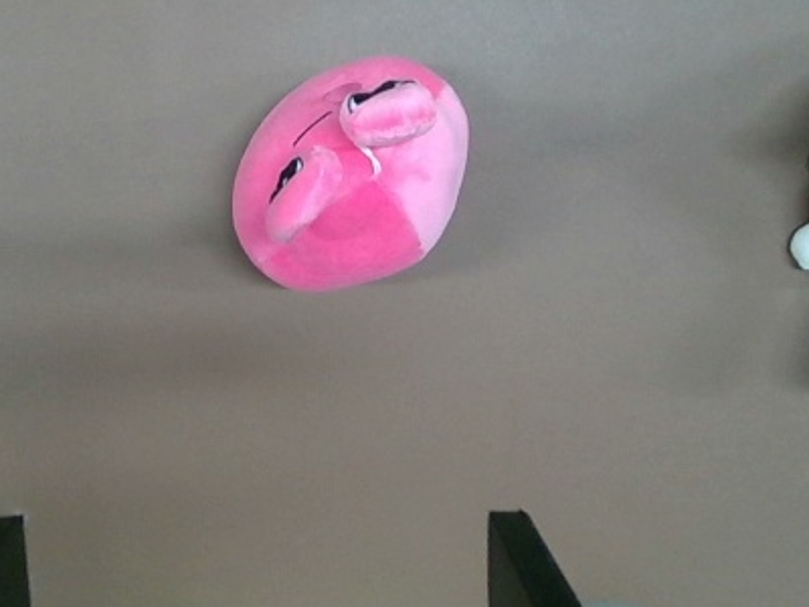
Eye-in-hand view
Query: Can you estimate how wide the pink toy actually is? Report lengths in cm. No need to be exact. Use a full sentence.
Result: The pink toy is approximately 16 cm in width.
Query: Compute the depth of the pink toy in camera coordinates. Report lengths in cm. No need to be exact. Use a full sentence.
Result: The depth of the pink toy is 49 cm.
